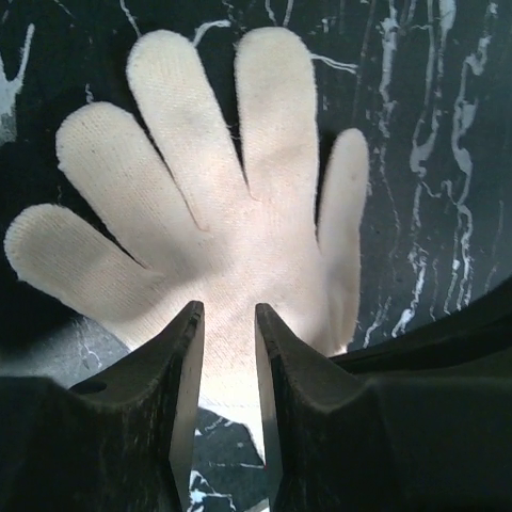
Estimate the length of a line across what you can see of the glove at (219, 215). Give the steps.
Real span ≈ 12.6 cm
Endpoints: (125, 343), (314, 87)
Apparent span = √((314 - 125)² + (343 - 87)²) = 318 px
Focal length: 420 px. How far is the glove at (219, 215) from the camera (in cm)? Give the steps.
Depth = focal length · real span / apparent span = 420 · 12.6 / 318 = 16.6 cm
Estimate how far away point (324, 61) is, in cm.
18.4
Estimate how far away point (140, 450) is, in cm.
5.4
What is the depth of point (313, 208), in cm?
19.0
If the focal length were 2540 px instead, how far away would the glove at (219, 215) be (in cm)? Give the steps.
Depth = focal length · real span / apparent span = 2540 · 12.6 / 318 = 100.6 cm
